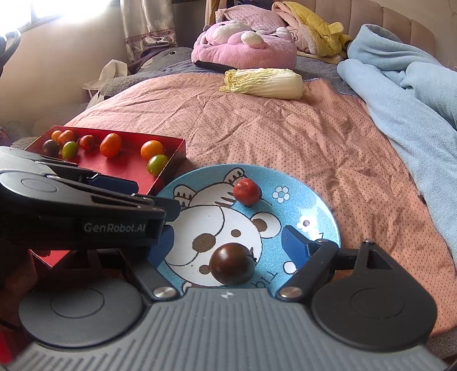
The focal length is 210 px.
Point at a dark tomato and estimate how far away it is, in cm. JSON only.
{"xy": [233, 264], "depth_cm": 16.7}
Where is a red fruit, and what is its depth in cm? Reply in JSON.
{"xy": [247, 192], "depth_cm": 24.7}
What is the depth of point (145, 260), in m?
0.074
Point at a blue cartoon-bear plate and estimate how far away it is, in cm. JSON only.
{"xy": [303, 200], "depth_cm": 25.0}
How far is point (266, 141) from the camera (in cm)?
34.9
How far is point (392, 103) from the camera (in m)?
0.338
